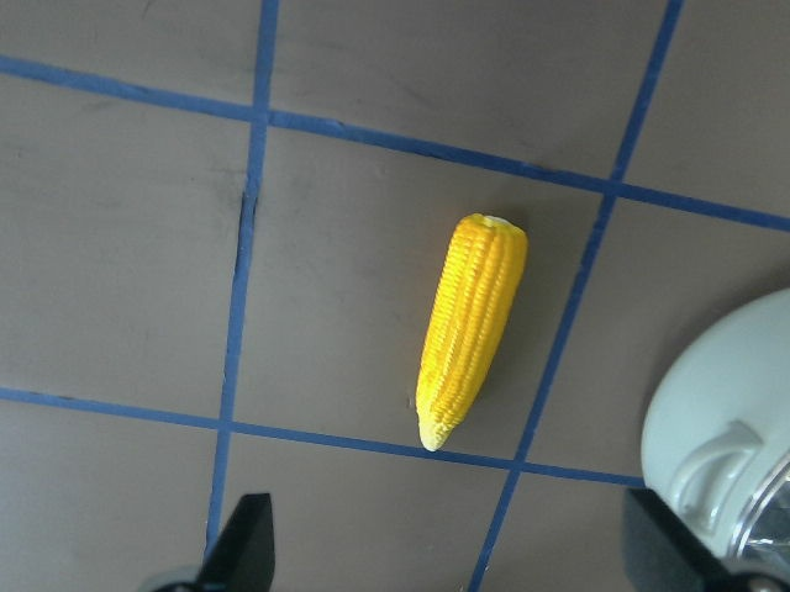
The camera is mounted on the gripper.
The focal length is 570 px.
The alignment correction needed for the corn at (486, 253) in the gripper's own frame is 44 mm to the right and 64 mm up.
